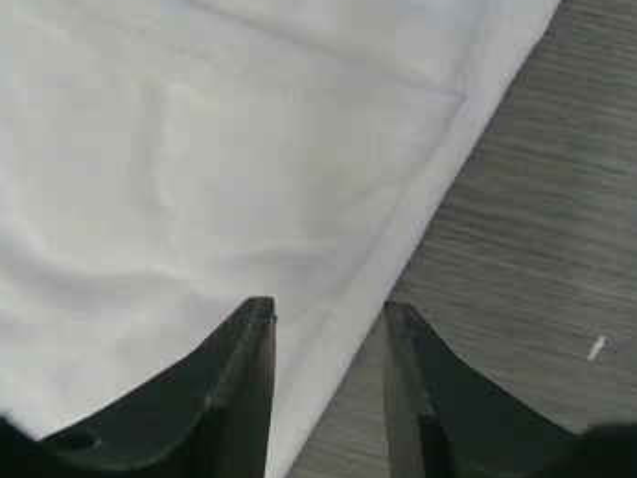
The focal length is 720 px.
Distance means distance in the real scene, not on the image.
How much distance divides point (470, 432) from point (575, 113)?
157 millimetres

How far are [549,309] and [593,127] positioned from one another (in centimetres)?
5.8

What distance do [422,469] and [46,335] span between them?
0.184 metres

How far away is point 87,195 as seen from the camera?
0.220 m

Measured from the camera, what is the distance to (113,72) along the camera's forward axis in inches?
8.25

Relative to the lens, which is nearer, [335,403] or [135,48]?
[135,48]

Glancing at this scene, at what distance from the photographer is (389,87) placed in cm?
19.5

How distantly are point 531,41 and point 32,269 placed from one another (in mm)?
166

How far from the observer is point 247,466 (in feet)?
0.341

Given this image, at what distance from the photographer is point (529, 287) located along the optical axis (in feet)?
0.737

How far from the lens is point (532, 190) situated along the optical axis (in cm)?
21.9

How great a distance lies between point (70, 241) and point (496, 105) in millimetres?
135

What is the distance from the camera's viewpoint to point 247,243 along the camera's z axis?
0.216 m

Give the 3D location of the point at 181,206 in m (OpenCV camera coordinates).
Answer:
(-0.041, -0.010, 0.217)

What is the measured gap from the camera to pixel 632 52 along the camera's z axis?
20.7cm

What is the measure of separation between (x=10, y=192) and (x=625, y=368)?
0.200 metres

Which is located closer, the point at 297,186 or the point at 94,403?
the point at 297,186

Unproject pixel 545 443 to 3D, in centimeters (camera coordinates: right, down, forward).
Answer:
(2.4, 2.2, 7.6)

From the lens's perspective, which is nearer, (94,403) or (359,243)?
(359,243)

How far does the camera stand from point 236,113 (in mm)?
207

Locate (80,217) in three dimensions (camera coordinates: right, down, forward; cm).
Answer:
(-7.3, -0.6, 22.2)
